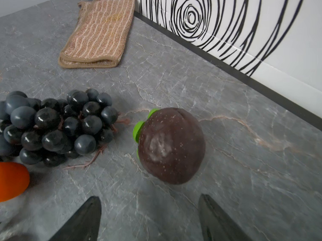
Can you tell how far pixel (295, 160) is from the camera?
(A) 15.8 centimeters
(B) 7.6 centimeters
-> (A) 15.8 centimeters
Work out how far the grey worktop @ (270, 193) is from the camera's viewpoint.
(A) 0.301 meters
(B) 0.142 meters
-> (B) 0.142 meters
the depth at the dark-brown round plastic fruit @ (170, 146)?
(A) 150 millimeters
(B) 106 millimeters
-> (B) 106 millimeters
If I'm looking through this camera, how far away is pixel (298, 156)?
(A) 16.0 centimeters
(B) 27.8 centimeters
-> (A) 16.0 centimeters
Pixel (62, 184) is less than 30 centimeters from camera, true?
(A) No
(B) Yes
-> (B) Yes
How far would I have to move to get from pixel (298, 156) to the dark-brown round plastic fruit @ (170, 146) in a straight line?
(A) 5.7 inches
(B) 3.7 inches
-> (A) 5.7 inches
